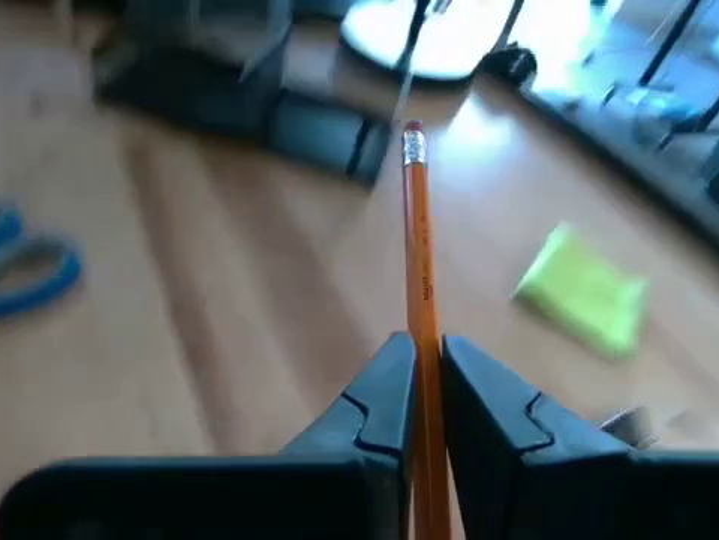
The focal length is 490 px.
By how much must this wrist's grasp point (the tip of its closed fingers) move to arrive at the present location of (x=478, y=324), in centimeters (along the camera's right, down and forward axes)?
(5.4, 1.3, 17.2)

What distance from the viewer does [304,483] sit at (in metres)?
0.034

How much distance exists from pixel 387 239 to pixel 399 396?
247mm

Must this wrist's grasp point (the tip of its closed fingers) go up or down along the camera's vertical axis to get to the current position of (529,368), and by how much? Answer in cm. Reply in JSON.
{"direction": "down", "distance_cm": 3.6}

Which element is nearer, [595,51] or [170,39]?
[170,39]

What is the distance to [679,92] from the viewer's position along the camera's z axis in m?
3.186

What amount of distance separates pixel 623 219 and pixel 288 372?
1.079 feet

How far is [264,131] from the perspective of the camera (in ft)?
1.152

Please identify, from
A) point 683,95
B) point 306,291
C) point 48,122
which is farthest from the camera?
point 683,95

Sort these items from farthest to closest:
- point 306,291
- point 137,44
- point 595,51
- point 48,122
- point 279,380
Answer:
point 595,51 > point 137,44 > point 48,122 > point 306,291 > point 279,380

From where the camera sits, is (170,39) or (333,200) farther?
(170,39)

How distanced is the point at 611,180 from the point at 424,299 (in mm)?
426

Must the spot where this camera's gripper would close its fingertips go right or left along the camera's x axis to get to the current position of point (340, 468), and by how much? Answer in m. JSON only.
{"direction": "left", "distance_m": 0.017}

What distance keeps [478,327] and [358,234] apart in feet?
0.314

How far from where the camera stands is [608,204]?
1.376 feet

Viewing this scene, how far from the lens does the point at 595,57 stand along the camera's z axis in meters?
3.683

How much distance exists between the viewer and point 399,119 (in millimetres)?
436

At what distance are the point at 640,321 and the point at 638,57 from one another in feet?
14.704

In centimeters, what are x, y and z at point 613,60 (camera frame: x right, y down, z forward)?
(201.3, -165.7, 373.6)

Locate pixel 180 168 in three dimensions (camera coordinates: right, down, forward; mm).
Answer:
(-115, -65, 320)

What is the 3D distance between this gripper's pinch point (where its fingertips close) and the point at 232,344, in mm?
149

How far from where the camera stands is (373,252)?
305 mm

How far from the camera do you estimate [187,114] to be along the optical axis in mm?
346

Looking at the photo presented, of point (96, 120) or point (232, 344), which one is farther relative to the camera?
point (96, 120)

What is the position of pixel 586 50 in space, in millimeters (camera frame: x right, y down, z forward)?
(1791, -1732, 3730)

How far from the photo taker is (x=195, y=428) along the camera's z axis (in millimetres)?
203

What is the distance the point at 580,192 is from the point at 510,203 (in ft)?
0.286
